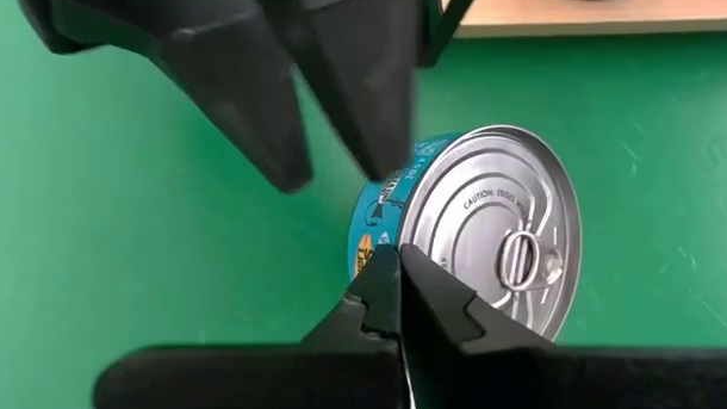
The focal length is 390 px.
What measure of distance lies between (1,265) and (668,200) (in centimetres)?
36.4

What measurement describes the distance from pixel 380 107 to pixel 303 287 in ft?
0.483

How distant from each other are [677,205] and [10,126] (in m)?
0.375

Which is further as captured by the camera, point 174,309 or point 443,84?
point 443,84

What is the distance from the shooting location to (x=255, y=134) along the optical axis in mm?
99

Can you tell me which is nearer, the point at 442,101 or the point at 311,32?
the point at 311,32

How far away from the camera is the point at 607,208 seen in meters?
0.230

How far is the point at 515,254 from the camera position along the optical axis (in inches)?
4.72

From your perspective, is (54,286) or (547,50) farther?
(547,50)

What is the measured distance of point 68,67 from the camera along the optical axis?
199mm

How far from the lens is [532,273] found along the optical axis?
0.122m

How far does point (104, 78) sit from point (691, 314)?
1.162ft

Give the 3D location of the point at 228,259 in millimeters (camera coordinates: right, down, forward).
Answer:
(-69, 28, 196)

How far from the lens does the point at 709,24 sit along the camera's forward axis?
21.2 centimetres

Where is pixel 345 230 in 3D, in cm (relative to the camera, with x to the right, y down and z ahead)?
(-1.0, 1.4, 20.6)

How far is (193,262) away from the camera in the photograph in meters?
0.193

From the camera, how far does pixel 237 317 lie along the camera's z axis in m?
0.192

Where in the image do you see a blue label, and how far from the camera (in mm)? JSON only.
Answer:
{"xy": [389, 206], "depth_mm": 115}
